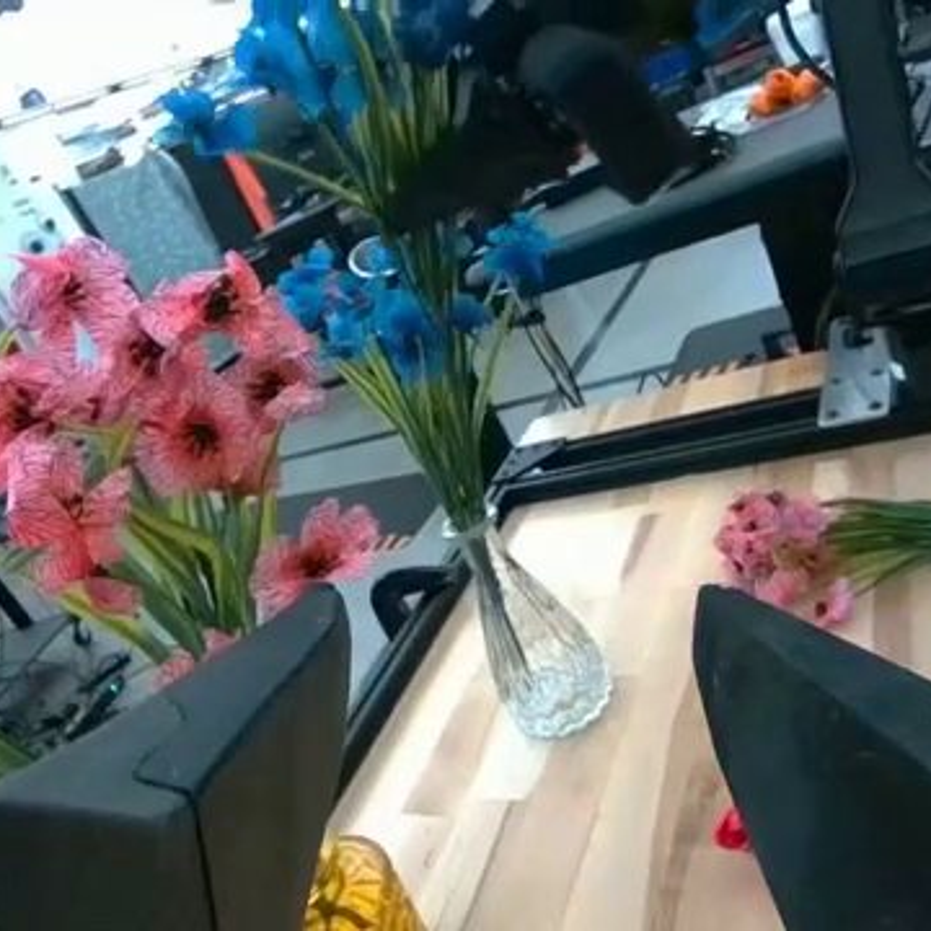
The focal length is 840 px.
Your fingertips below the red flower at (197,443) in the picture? Yes.
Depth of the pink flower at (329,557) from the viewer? Around 20.8 centimetres.
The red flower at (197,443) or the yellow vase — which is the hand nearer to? Should be the red flower.
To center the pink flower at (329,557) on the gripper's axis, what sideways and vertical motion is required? The gripper should go 4.0 centimetres left and 3.5 centimetres down.
